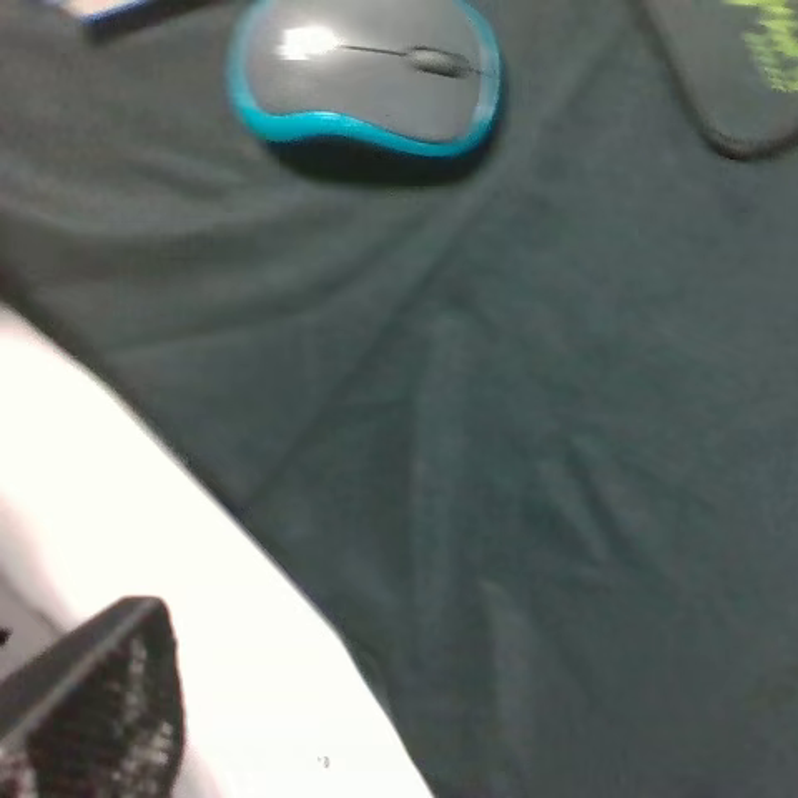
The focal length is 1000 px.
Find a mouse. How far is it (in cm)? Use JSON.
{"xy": [396, 75], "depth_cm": 35.8}
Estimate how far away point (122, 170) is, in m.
0.397
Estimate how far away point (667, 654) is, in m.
0.359
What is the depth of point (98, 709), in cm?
10.3
